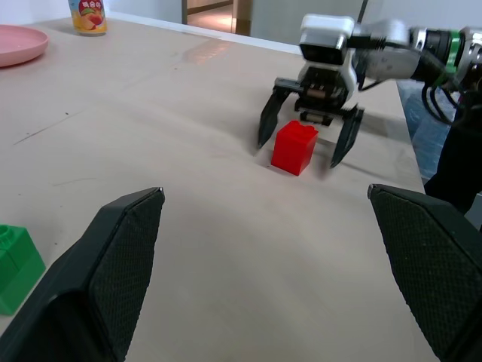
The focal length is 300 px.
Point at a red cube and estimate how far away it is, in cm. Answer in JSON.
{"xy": [295, 142], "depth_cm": 26.9}
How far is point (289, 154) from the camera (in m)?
0.28
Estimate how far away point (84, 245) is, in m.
0.06
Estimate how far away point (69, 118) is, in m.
0.33
